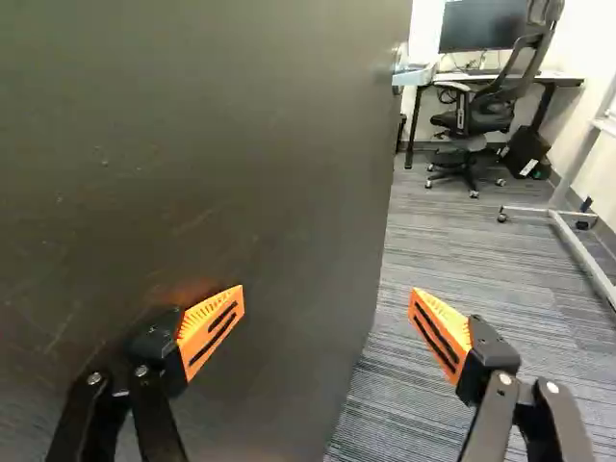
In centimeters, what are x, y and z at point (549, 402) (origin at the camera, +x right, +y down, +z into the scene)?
(9.5, 6.6, 8.8)

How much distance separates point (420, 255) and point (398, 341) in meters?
0.604

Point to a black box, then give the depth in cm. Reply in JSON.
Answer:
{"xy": [527, 146], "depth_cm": 203.1}

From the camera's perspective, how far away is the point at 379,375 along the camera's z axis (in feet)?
3.056

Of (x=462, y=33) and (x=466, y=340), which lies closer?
(x=466, y=340)

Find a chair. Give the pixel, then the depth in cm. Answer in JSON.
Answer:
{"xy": [472, 115], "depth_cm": 162.3}

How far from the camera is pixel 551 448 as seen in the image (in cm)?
7.8

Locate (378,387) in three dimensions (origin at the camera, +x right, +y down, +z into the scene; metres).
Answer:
(0.249, 0.580, 0.901)

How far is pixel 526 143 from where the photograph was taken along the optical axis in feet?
6.793

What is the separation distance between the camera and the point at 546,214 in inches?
59.90

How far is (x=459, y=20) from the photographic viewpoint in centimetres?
185.2

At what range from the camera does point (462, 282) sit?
124.3 cm

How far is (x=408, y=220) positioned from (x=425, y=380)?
110.1 cm

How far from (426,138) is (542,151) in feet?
3.527

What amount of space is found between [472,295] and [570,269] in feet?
2.061

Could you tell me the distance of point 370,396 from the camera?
0.882 metres

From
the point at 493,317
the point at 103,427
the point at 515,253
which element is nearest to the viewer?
the point at 103,427

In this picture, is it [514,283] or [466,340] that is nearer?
[466,340]

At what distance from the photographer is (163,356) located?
0.353 feet
